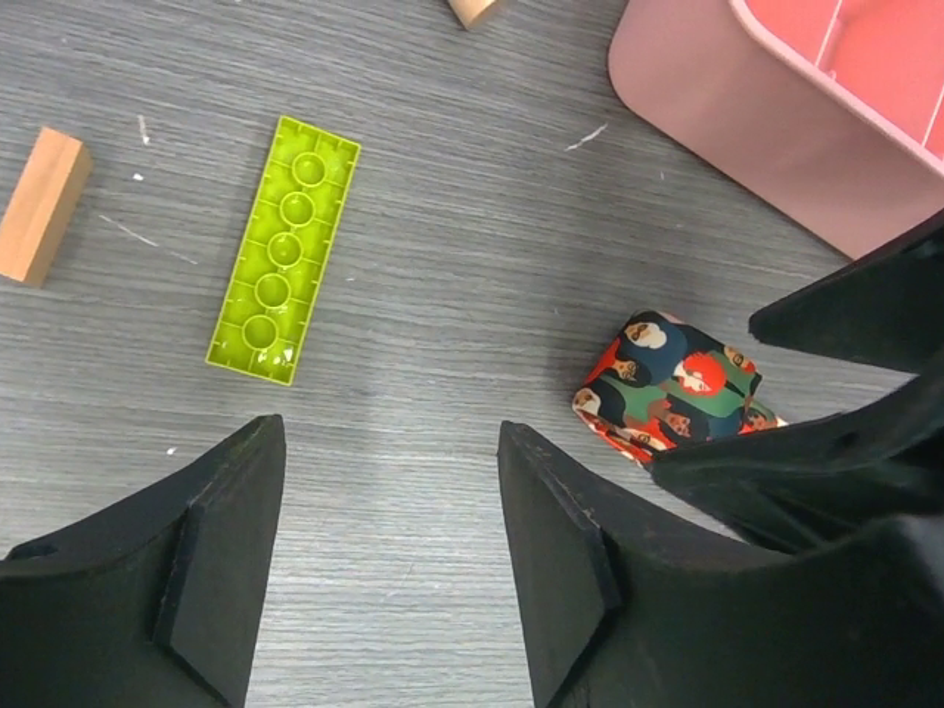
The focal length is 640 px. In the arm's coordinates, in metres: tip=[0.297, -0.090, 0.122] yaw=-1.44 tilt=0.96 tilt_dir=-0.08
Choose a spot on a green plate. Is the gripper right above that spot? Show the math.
Green plate: at (310, 165)
Spot straight below the gripper: (312, 417)
Gap right in the image ≈ -0.004 m
Gap up in the image ≈ 0.094 m
Image right, in the arm's axes = (cos(yaw), sin(yaw)) = (cos(-1.44), sin(-1.44)) = (0.130, -0.991)
Image up, in the arm's axes = (-sin(yaw), cos(yaw)) = (0.991, 0.130)
Move = gap right × image right + gap up × image up = -0.004 × (0.130, -0.991) + 0.094 × (0.991, 0.130) = (0.093, 0.016) m
Goal = tip + move = (0.297, -0.090) + (0.093, 0.016) = (0.390, -0.074) m
Length of the move = √(0.093² + 0.016²) = 0.094 m
Lined up (within 0.02 m)? 0.094 ≥ 0.02, so no
